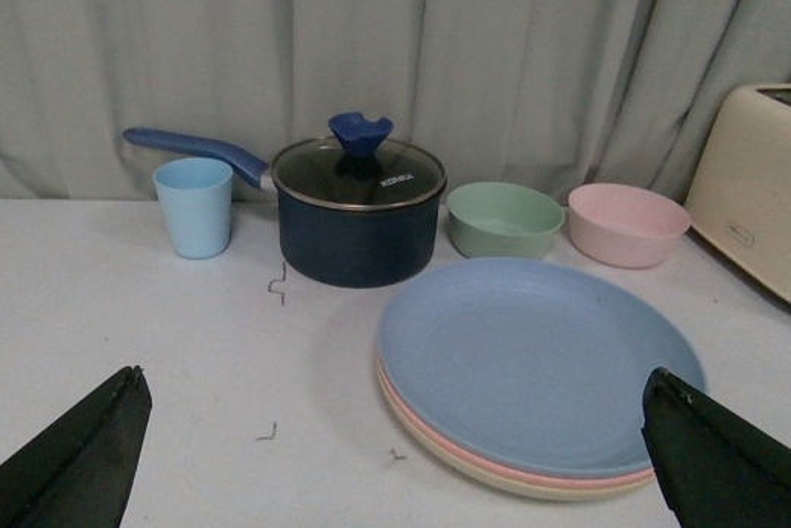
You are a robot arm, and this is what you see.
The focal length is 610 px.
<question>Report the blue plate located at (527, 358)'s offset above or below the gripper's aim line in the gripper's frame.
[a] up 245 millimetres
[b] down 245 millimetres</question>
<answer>b</answer>
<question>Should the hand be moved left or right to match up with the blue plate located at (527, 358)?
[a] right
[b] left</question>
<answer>a</answer>
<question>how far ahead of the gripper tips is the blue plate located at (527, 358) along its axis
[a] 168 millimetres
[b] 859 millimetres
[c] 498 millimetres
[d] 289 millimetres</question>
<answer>d</answer>
